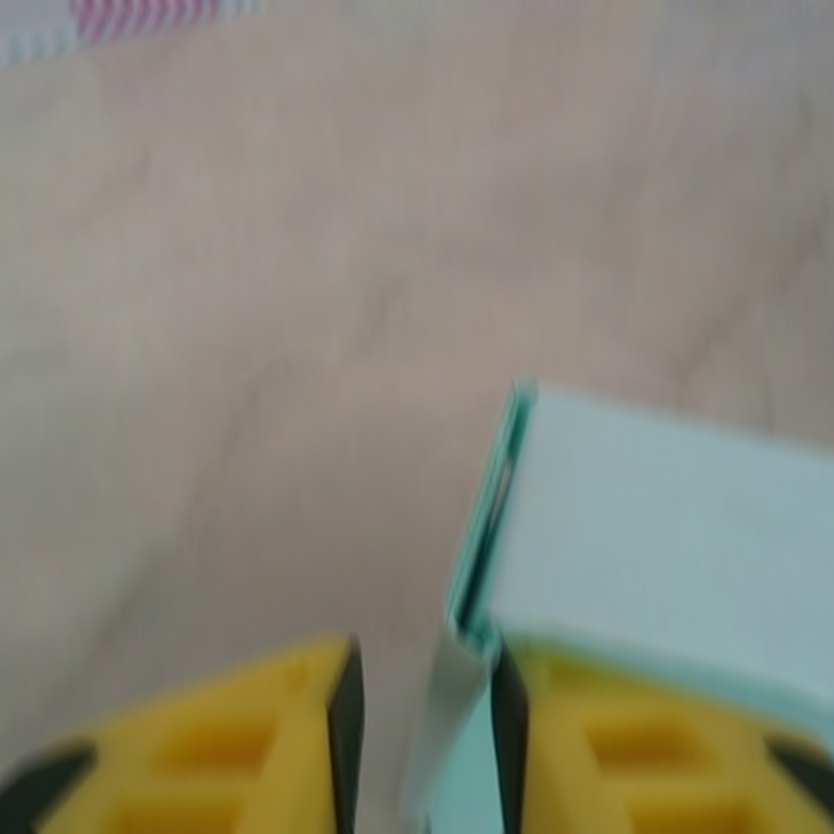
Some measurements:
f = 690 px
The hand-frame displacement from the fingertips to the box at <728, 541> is 3.6 cm to the right, 2.3 cm up and 0.1 cm back.
